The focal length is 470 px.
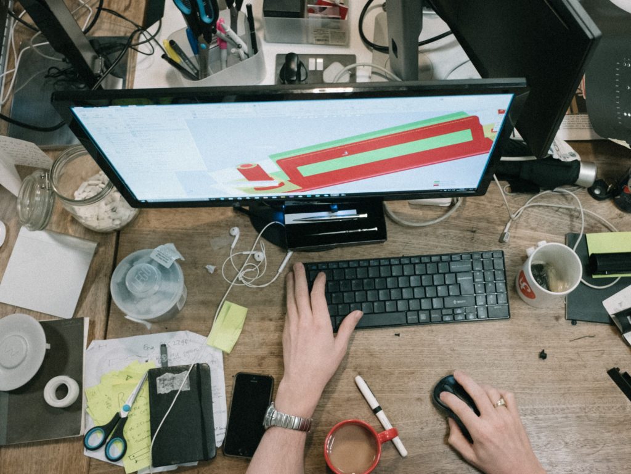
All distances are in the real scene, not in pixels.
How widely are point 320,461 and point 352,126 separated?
1.81 ft

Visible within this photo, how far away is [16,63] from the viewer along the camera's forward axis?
1.07m

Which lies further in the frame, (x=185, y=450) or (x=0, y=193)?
(x=0, y=193)

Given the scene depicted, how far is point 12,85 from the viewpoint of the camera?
105cm

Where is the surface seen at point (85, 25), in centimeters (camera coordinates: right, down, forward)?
(-54, -49, 110)

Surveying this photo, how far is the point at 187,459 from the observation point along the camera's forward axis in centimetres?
79

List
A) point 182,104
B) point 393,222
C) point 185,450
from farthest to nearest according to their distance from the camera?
1. point 393,222
2. point 185,450
3. point 182,104

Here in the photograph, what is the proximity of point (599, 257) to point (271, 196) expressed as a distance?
615 millimetres

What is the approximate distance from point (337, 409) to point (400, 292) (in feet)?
0.79

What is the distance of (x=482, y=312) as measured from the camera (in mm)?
869

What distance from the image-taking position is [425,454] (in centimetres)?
80

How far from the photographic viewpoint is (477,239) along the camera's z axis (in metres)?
0.94

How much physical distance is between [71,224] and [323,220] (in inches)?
19.9

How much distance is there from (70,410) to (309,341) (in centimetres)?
43

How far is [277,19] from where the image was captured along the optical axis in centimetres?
101

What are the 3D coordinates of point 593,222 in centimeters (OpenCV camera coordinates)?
(56, -3, 94)

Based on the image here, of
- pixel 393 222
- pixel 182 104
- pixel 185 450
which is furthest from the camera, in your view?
pixel 393 222

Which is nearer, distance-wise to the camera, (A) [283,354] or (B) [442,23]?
(A) [283,354]

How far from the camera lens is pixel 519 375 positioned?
84cm

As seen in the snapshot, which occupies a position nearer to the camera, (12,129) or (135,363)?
(135,363)

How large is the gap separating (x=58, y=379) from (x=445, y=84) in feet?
2.62

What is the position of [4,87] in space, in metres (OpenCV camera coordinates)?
(-0.69, -0.33, 1.05)

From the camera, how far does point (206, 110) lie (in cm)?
62
